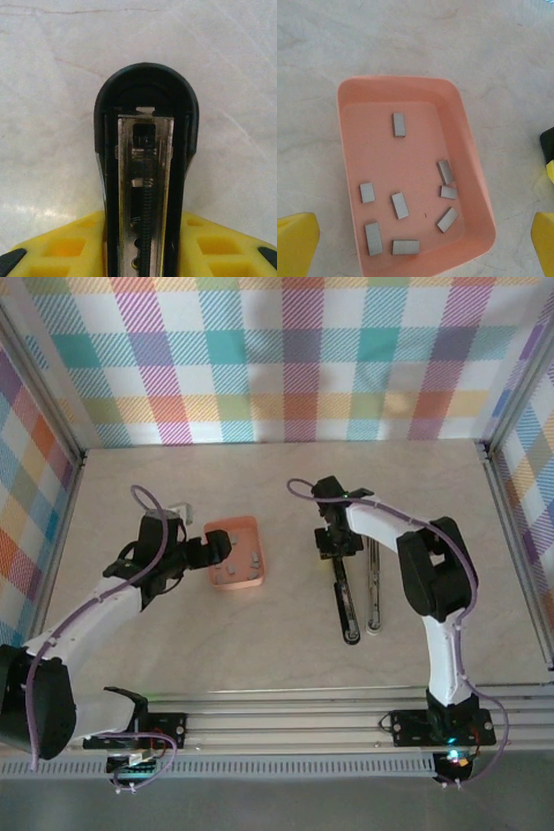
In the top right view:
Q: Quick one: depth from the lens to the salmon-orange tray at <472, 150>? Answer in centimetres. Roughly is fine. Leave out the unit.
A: 24
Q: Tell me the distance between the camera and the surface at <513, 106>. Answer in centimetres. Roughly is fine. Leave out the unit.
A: 35
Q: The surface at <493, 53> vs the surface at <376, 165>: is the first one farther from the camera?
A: yep
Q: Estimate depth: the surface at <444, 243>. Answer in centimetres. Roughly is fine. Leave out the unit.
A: 24
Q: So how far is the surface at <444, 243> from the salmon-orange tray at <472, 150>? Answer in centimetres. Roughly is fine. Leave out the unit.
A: 10
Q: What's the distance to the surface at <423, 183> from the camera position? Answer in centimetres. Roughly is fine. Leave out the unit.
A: 25
